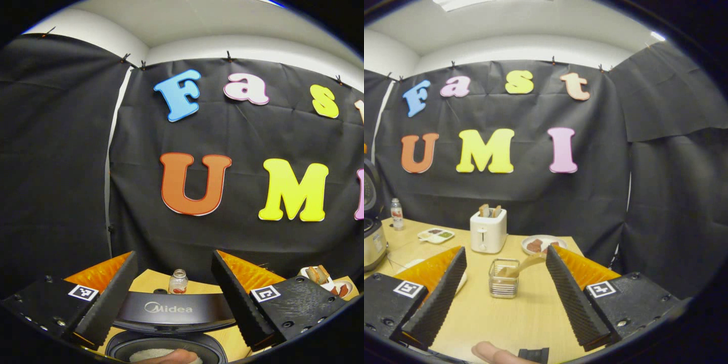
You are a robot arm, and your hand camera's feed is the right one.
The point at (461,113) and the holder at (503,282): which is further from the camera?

The point at (461,113) is the more distant one.

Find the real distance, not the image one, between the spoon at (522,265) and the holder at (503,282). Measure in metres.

It comes to 0.079 metres.

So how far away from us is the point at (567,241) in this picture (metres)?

Roughly 0.775 metres from the viewpoint.

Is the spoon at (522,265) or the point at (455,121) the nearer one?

Pretty sure it's the spoon at (522,265).

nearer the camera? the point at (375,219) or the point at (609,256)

The point at (375,219) is in front.

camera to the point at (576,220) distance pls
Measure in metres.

The camera is 0.947 metres from the point at (576,220).

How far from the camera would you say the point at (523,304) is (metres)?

Looks like 0.301 metres.

